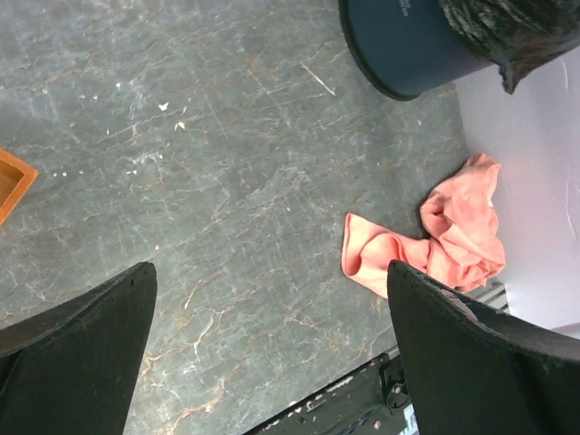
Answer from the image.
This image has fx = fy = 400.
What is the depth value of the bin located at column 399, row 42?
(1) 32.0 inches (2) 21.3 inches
2

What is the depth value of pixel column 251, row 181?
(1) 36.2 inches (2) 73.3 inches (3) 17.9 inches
3

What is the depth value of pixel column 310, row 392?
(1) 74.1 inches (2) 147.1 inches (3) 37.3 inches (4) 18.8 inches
4

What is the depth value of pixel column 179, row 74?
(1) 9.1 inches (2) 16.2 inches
2

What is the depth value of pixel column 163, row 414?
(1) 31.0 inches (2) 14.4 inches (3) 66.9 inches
2

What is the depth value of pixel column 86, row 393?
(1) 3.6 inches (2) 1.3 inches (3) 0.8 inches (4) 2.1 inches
1

